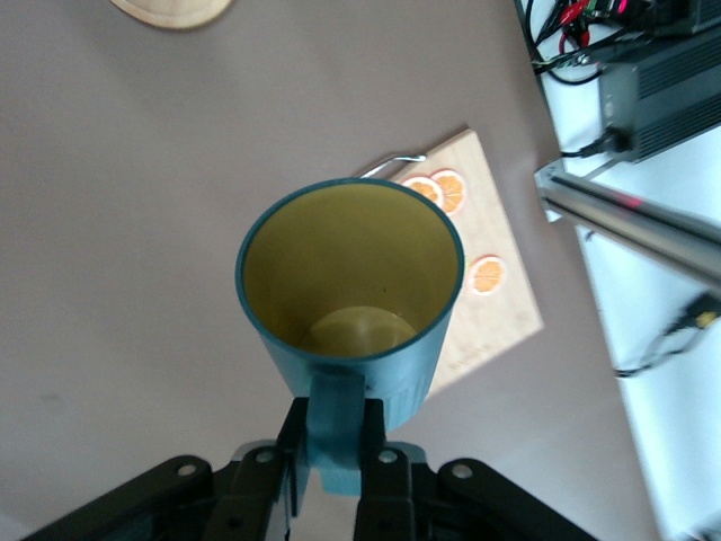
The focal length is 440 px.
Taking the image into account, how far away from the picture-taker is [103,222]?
17.55 inches

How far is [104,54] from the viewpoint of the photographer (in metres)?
0.384

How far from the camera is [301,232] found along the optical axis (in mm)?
185

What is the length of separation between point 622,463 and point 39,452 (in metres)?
1.064

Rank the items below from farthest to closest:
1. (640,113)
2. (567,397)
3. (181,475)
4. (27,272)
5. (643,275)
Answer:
(567,397) > (643,275) > (640,113) > (27,272) > (181,475)

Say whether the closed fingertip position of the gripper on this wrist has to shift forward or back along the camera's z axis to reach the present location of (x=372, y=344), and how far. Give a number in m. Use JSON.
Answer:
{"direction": "forward", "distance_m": 0.049}

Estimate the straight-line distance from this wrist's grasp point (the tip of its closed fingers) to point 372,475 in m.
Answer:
0.059

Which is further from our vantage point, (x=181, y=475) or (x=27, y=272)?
(x=27, y=272)

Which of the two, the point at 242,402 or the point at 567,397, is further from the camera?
the point at 567,397

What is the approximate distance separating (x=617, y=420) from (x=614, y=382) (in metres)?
0.118

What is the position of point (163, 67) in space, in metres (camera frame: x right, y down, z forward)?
(-0.185, -0.193, 0.400)

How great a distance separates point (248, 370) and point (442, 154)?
364 millimetres

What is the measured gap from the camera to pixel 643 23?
0.491 metres

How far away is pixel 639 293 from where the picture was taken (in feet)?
2.328

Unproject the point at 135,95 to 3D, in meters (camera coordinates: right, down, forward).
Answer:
(-0.213, -0.168, 0.404)

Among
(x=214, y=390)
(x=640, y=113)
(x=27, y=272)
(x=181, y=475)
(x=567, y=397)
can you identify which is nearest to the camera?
(x=181, y=475)

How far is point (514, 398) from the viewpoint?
2.437 feet

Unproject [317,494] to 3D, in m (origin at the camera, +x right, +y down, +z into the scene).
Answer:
(-0.077, 0.361, 0.717)

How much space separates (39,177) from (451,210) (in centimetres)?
43.0

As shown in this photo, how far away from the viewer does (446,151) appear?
0.496 metres

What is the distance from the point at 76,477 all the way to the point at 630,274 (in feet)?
2.807

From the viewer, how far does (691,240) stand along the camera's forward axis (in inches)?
14.71

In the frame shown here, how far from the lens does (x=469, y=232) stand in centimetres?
55.2

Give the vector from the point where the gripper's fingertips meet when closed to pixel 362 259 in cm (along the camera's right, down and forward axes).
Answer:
(0.9, -6.9, 3.6)

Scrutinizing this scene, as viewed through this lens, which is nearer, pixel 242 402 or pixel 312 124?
pixel 312 124

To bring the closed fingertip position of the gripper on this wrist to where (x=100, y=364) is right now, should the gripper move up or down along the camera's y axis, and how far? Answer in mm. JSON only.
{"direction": "down", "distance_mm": 44}

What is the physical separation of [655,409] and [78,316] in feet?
3.341
